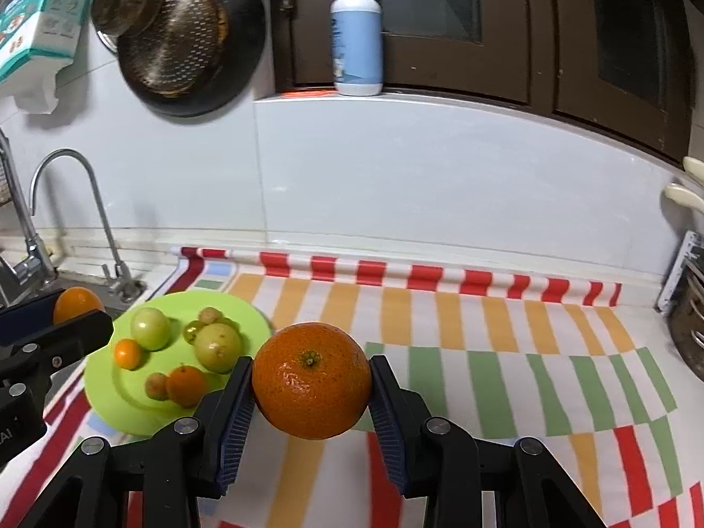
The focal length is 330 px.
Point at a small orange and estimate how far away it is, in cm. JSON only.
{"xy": [310, 369], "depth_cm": 9.6}
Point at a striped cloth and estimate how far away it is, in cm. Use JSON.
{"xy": [313, 519], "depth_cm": 19.3}
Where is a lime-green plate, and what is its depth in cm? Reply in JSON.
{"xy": [116, 396], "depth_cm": 27.3}
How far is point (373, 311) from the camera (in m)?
0.395
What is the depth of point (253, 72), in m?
0.332
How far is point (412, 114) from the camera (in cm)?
33.0
